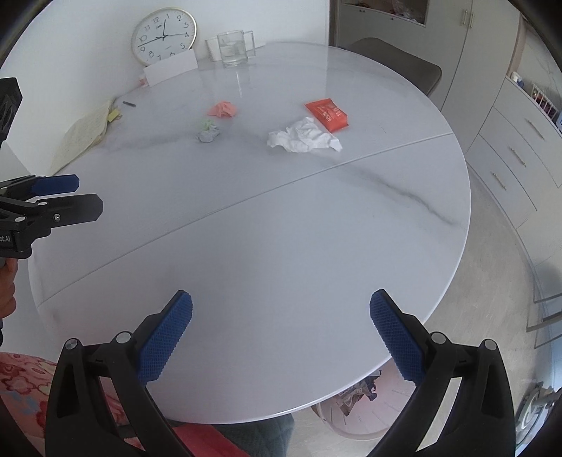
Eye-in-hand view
Of the pair pixel x=165, y=89 and pixel x=246, y=139, the one farther out is pixel x=165, y=89.
Of the pair pixel x=417, y=91 and pixel x=313, y=234, the one farther out is pixel x=417, y=91.
Of the pair pixel x=188, y=261 and pixel x=388, y=118, the one farther out is pixel x=388, y=118.
Judging by eye, pixel x=116, y=310 is 8 inches from the camera.
The distance separating pixel x=116, y=310 and pixel x=246, y=139 is roughly 13 inches.
Taking depth into account, pixel x=417, y=91 and pixel x=188, y=261 are 27 inches apart.
